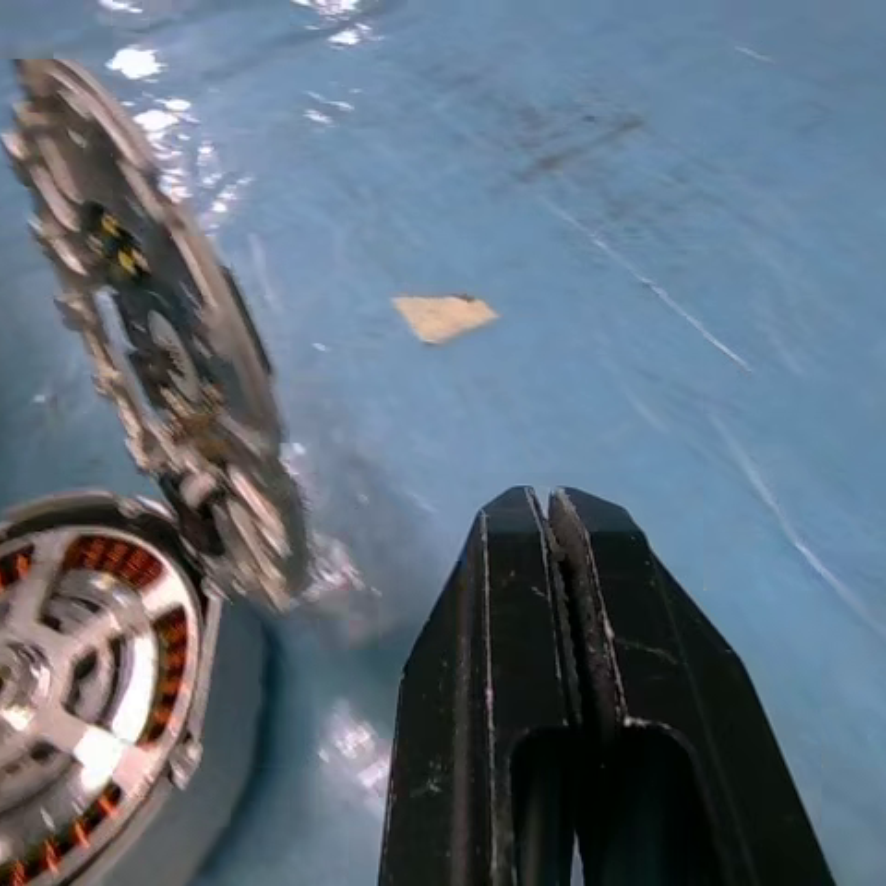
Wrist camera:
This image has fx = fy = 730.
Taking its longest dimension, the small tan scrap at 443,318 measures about 3.0 centimetres.
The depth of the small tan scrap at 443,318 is 23.3 centimetres.
